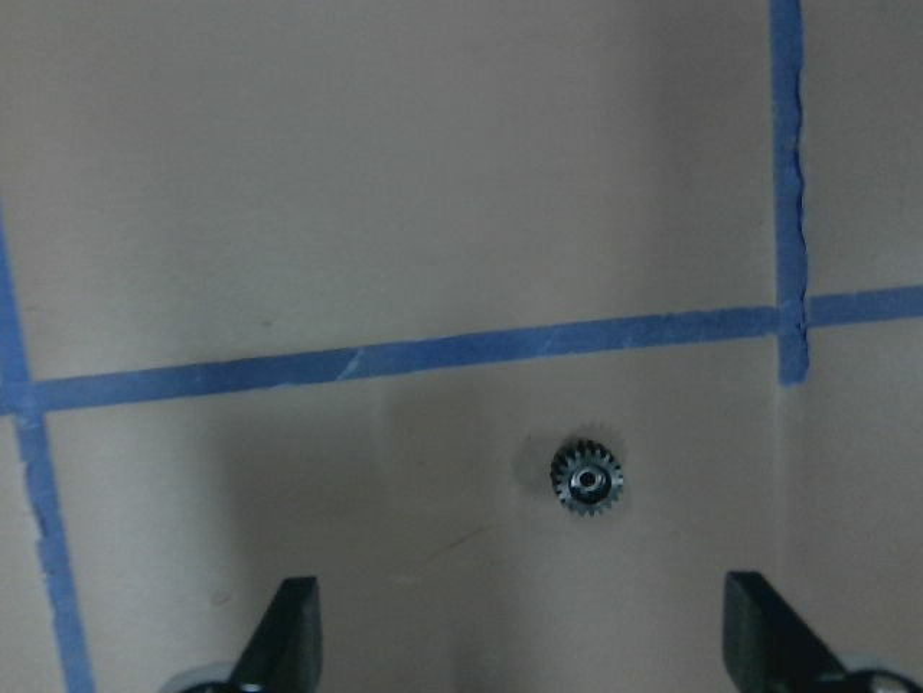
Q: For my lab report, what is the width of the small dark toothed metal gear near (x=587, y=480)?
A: approx. 0.9 in
